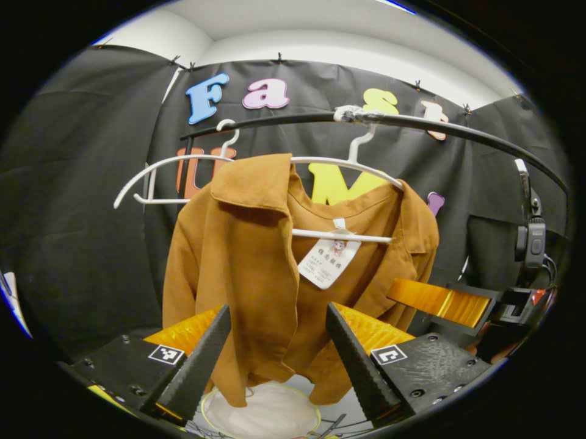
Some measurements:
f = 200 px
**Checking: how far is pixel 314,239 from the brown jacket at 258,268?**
0.072 m

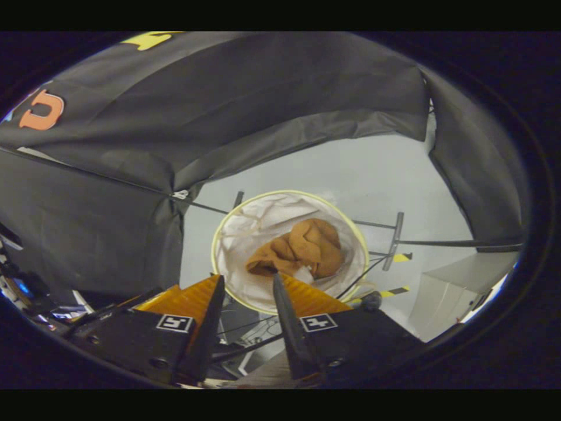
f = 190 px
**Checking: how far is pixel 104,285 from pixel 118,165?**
1.058 m

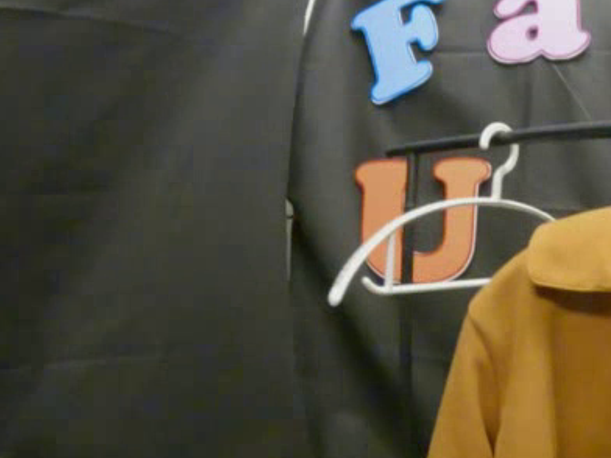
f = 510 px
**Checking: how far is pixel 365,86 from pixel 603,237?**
0.909 m

